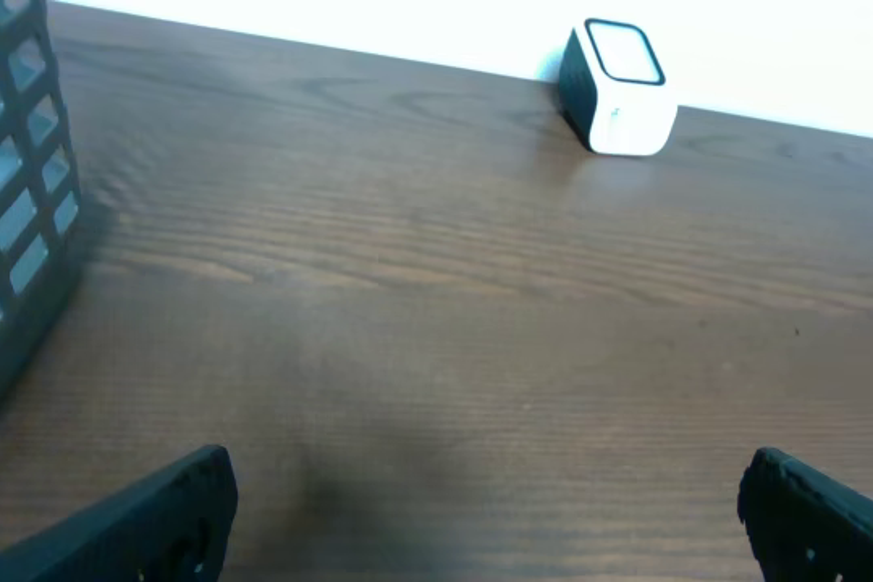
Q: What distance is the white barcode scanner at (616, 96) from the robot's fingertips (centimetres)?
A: 43.9
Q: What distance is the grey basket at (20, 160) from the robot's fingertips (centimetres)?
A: 21.6
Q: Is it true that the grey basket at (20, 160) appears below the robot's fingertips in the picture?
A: no
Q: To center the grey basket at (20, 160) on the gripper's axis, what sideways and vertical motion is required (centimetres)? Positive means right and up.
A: (-17.4, 3.1)
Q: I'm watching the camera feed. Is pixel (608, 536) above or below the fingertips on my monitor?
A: below
